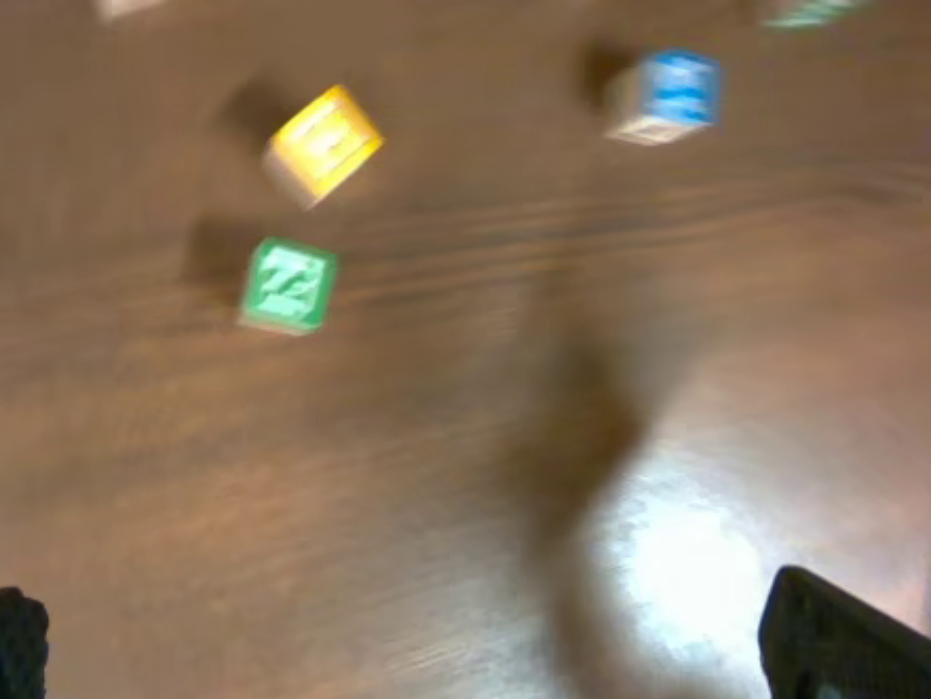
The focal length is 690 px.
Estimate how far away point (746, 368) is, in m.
0.394
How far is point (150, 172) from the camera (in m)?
0.303
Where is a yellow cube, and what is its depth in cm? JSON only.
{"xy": [328, 138], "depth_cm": 29.5}
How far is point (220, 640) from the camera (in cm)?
30.6
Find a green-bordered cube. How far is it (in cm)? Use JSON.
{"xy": [290, 277], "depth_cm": 29.4}
